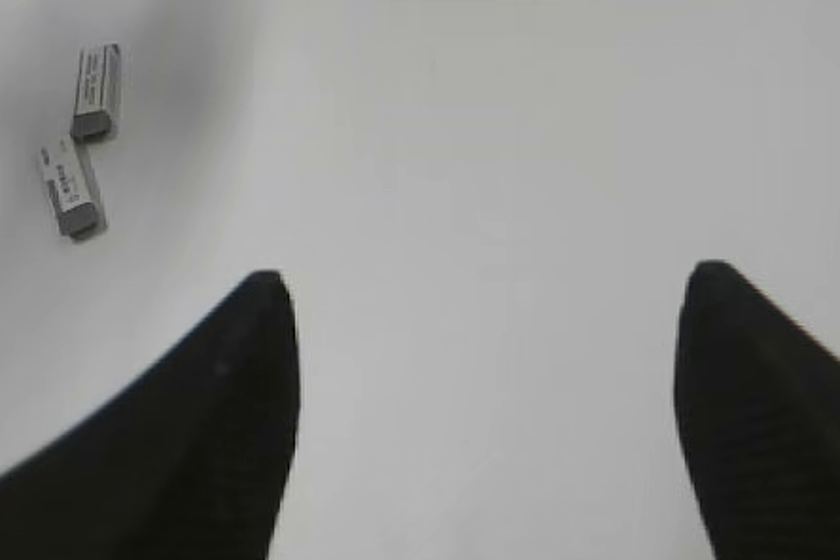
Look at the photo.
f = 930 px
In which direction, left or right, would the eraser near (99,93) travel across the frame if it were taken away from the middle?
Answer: Left
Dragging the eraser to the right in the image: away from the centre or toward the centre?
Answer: Toward the centre
